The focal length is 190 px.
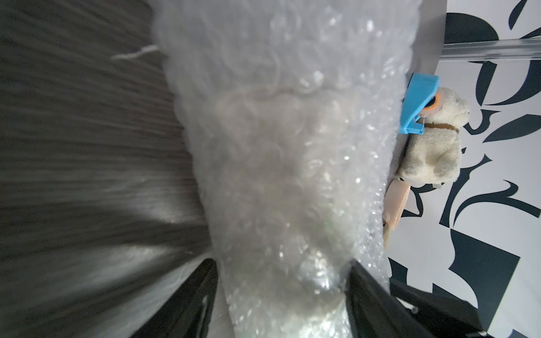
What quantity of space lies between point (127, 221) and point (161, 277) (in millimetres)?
34

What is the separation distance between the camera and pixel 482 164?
52.6cm

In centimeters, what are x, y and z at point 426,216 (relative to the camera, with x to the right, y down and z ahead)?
(48.2, 15.3, 59.3)

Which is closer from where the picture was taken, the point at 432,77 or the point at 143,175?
the point at 143,175

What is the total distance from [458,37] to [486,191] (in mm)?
411

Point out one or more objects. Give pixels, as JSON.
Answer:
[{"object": "vase", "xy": [271, 164]}]

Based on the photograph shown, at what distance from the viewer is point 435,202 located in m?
0.583

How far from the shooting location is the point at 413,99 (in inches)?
13.58

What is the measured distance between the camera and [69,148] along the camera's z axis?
0.175 ft

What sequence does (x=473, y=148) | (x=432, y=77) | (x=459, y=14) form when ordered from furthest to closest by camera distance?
(x=473, y=148)
(x=459, y=14)
(x=432, y=77)

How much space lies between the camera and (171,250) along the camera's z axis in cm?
8.7

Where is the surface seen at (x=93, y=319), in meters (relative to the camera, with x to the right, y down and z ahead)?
(-0.067, 0.054, 0.071)

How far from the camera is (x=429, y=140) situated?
0.468 meters

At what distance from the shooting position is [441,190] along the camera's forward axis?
0.576m

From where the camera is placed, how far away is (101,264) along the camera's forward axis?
0.222 feet

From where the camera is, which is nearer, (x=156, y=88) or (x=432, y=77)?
(x=156, y=88)

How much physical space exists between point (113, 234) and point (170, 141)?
0.037 metres

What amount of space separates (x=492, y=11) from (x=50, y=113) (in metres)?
0.763
